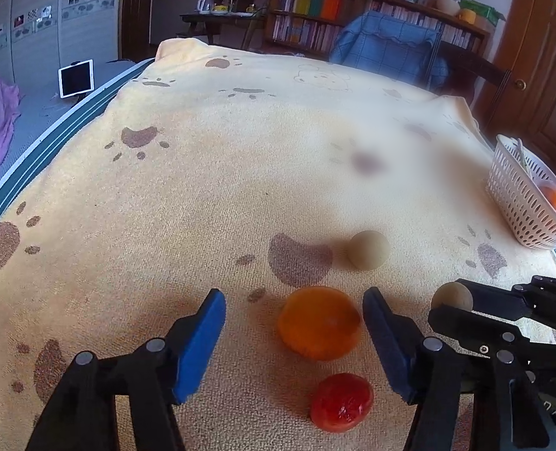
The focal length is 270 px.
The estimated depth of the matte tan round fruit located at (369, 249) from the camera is 15.9 centimeters.
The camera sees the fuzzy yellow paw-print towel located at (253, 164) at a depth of 22.5 centimeters.
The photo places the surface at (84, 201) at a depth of 16.9 centimeters.
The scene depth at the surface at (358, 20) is 108.2 centimeters.
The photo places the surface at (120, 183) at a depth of 18.7 centimeters.
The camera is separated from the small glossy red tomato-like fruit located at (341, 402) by 8.9 centimeters.
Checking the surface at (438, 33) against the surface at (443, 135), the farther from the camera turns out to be the surface at (438, 33).
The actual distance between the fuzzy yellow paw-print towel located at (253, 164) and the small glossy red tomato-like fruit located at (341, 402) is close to 19.1 centimeters.
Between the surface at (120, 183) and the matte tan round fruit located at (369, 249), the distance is 19.5 centimeters.
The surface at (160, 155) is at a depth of 21.7 centimeters.
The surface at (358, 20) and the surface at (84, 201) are 155.2 centimeters apart.
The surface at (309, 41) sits 160.9 centimeters from the camera.
